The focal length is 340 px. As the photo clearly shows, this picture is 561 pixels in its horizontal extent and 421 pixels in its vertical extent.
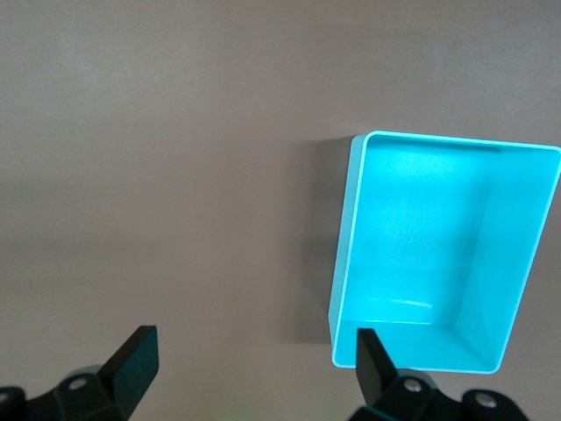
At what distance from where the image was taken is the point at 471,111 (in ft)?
1.566

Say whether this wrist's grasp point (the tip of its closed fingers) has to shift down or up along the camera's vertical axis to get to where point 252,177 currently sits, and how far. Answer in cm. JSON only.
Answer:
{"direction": "up", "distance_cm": 11.0}

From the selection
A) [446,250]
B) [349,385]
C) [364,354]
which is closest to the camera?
[364,354]

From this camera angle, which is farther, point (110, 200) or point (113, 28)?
point (110, 200)

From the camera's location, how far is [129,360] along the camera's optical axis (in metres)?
0.122

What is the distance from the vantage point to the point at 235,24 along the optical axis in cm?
44.0

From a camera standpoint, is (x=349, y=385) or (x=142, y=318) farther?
(x=349, y=385)

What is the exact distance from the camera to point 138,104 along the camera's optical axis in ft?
1.519

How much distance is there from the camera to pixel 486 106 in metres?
0.476

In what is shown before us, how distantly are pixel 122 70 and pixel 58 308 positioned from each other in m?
0.386

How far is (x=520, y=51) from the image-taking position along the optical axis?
0.458m

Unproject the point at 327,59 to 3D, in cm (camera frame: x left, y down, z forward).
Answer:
(-6.0, -20.5, 45.4)

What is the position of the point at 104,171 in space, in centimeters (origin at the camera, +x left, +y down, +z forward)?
(25.6, -5.8, 48.6)

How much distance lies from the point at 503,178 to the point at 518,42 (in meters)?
0.184

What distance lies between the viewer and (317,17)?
1.446 ft

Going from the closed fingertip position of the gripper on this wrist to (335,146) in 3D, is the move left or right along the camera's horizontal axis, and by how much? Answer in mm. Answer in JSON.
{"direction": "right", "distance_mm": 86}

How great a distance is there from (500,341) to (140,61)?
0.625 meters

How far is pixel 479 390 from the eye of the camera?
0.102 metres

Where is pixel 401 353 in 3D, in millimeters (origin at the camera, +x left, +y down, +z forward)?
(-172, 207, 491)

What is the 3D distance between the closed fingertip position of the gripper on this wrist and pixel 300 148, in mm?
357

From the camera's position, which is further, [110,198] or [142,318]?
[142,318]

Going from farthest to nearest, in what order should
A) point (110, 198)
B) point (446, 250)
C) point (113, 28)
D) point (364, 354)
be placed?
point (446, 250) → point (110, 198) → point (113, 28) → point (364, 354)

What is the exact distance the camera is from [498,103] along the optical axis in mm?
475

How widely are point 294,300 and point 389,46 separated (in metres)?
0.399

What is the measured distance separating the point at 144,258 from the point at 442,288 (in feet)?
1.568

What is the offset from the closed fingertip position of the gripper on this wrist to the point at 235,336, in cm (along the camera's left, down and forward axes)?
(6.8, 14.8, 40.1)

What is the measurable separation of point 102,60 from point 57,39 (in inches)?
2.34
